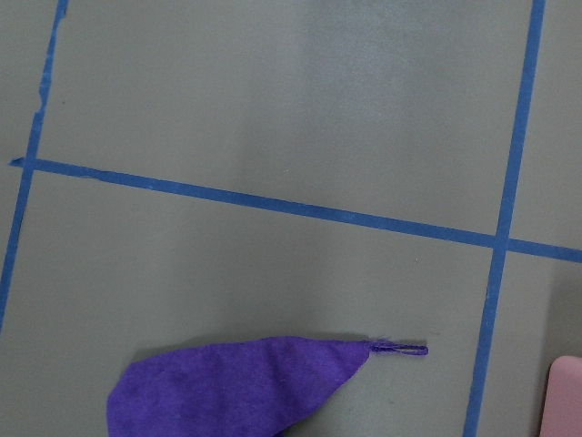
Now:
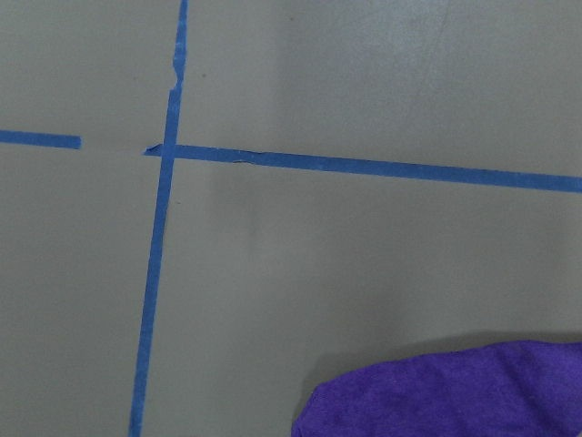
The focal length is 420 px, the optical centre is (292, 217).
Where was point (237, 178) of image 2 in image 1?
[83, 191]
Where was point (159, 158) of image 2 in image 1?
[21, 169]
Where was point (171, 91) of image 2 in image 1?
[35, 113]
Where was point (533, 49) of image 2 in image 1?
[320, 107]
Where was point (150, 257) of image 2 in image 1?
[7, 251]
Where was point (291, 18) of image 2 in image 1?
[138, 63]
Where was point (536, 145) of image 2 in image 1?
[316, 183]
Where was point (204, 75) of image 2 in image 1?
[63, 102]
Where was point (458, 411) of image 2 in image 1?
[224, 387]
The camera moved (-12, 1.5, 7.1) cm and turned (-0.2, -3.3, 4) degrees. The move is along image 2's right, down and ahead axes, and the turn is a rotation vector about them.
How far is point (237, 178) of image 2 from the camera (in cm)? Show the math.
Match in image 1: (83, 191)
Lens distortion: small
Corrected for the turn = (83, 191) rotated by (0.2, 3.3, -4) degrees = (111, 204)
Shift in x = 111 - 237 = -126 px
Pixels from centre = 111 - 292 = -181 px
Depth = (focal length * move right - pixels from centre * move ahead) / shift = (420 * (-12) - (-181) * 7.1) / (-126) = (-5040 - (-1285.1)) / (-126) = -3754.9 / (-126) = 29.8 cm
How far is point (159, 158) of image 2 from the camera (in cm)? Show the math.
Match in image 1: (21, 169)
Lens distortion: small
Corrected for the turn = (21, 169) rotated by (0.2, 3.3, -4) degrees = (51, 187)
Shift in x = 51 - 159 = -108 px
Pixels from centre = 51 - 292 = -241 px
Depth = (focal length * move right - pixels from centre * move ahead) / shift = (420 * (-12) - (-241) * 7.1) / (-108) = (-5040 - (-1711.1)) / (-108) = -3328.9 / (-108) = 30.8 cm
